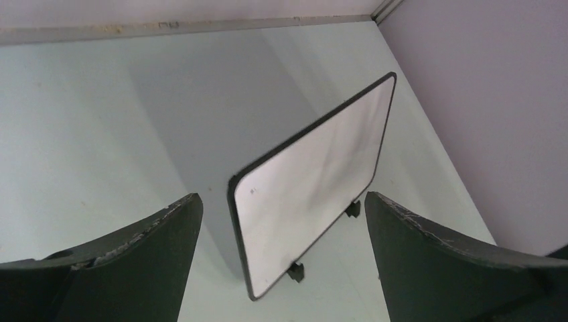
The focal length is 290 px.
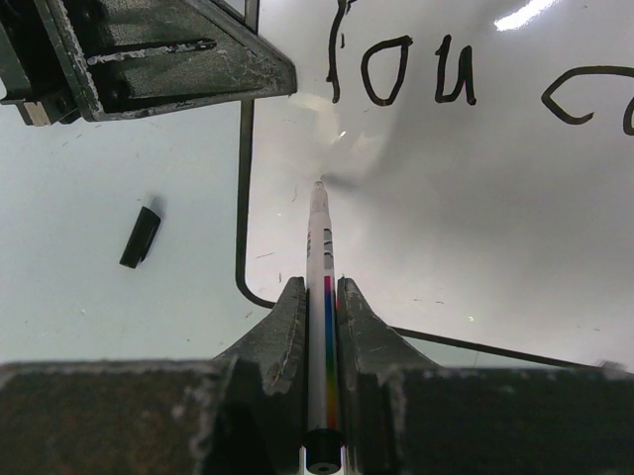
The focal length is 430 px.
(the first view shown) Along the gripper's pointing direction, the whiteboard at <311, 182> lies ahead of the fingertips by 11.5cm.
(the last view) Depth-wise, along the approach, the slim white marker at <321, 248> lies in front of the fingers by 1.5cm.
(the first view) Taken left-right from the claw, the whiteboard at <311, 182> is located 3.1cm right.
